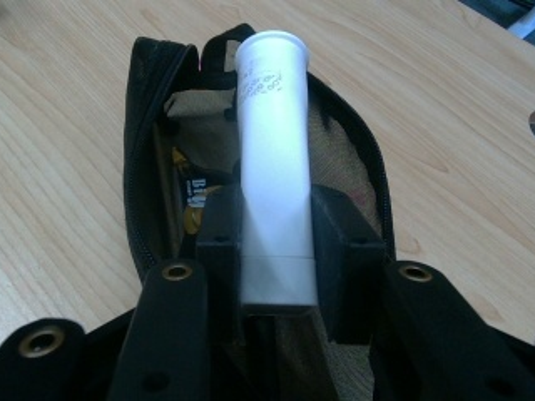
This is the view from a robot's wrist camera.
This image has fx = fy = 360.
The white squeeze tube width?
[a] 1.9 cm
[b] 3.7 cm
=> [a] 1.9 cm
